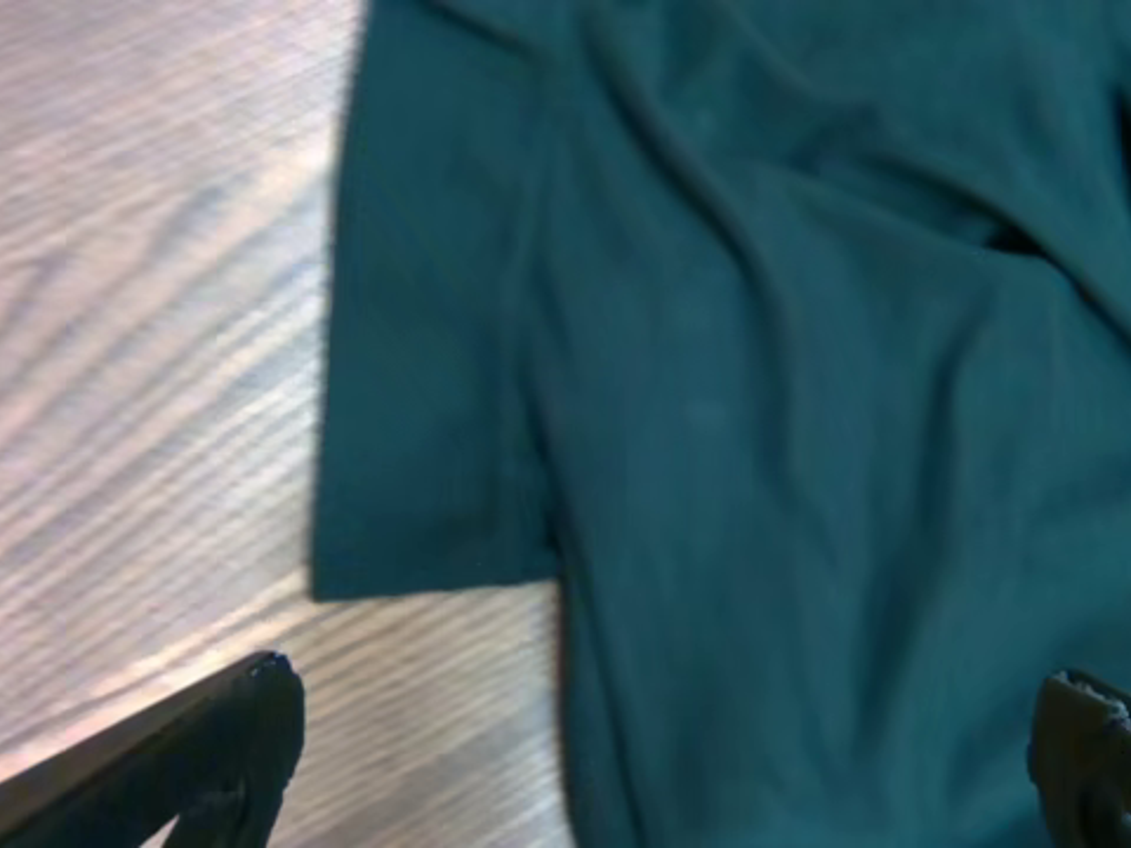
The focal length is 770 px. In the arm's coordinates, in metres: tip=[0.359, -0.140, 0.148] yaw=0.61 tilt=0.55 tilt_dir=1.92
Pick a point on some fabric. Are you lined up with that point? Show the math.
Fabric: pixel (875, 333)
Spot straight below the gripper: (592, 563)
Error right in the image ≈ 0.097 m
Error up in the image ≈ 0.080 m
Image right, in the arm's axes = (cos(yaw), sin(yaw)) = (cos(0.61), sin(0.61)) = (0.820, 0.573)
Image up, in the arm's axes = (-sin(yaw), cos(yaw)) = (-0.573, 0.820)
Move = error right · image right + error up · image up = 0.097 · (0.820, 0.573) + 0.080 · (-0.573, 0.820) = (0.034, 0.121) m
New position = tip + move = (0.359, -0.140) + (0.034, 0.121) = (0.393, -0.019) m
Length of the move = √(0.034² + 0.121²) = 0.126 m
Lined up (within 0.02 m)? 0.126 ≥ 0.02, so no
